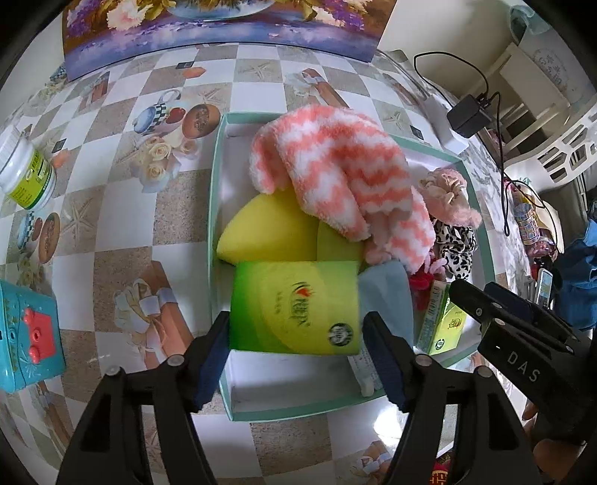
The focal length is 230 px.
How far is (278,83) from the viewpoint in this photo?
22.0 cm

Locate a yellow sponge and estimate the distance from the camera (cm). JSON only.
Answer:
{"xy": [269, 231], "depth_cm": 14.0}

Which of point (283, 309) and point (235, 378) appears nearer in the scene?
point (283, 309)

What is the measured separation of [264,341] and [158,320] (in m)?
0.096

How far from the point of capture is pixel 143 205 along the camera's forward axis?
157 millimetres

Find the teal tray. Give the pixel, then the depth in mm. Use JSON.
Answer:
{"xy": [215, 224], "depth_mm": 145}

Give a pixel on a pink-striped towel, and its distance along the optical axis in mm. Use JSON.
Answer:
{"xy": [336, 168], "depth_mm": 136}

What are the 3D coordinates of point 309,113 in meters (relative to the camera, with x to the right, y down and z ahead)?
(0.008, -0.093, 0.127)

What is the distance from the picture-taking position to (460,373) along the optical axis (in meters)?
0.064

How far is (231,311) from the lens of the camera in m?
0.106

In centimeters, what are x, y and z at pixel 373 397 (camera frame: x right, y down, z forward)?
(5.4, 10.1, 13.5)

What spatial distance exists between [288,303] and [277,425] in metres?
0.114

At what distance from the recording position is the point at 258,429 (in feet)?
0.449

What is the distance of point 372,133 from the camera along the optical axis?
5.09 inches

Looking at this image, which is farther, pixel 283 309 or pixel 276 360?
pixel 276 360

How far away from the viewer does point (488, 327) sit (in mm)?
88

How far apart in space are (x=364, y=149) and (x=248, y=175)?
0.318 feet

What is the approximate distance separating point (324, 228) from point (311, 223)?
0.010m

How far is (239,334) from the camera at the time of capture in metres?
0.103

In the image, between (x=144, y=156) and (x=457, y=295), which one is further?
(x=144, y=156)
